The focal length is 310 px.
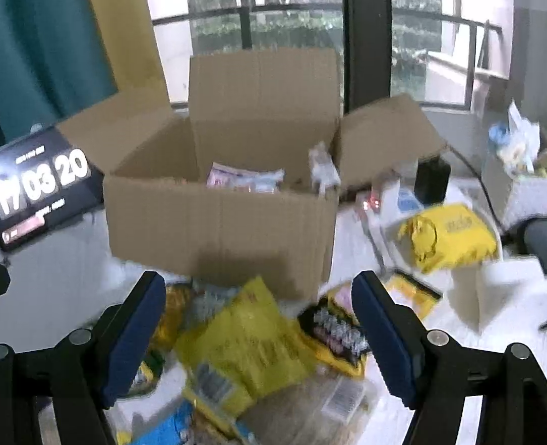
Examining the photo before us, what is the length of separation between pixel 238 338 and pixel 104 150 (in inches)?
11.53

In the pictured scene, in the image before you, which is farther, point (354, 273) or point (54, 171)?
point (54, 171)

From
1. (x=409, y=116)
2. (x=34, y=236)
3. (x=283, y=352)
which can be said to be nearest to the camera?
(x=283, y=352)

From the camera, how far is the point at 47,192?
432mm

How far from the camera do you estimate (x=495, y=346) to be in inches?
9.92

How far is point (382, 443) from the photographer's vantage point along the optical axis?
0.203 m

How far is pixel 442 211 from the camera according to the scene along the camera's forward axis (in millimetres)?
342

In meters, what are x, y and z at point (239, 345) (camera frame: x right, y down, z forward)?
(-0.026, 0.096, 0.228)

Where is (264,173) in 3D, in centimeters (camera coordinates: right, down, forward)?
(-1.5, -8.5, 54.2)

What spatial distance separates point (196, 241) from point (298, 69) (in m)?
0.319

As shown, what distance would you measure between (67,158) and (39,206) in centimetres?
10.0

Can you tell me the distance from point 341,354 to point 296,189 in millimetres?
319

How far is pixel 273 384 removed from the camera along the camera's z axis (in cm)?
21.2

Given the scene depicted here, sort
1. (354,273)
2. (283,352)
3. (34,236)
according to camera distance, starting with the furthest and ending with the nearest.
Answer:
(34,236) > (354,273) > (283,352)

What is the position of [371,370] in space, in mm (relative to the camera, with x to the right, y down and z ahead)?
(95, 144, 265)

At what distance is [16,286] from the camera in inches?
13.30

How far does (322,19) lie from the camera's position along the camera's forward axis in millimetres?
452

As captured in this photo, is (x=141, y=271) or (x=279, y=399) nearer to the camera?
(x=279, y=399)

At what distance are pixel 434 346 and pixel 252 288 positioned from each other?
0.771 feet

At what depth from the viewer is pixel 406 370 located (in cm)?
6.8

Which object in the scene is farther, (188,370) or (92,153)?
(92,153)

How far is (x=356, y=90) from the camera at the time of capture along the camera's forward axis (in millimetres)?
455

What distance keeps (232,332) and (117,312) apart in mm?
167
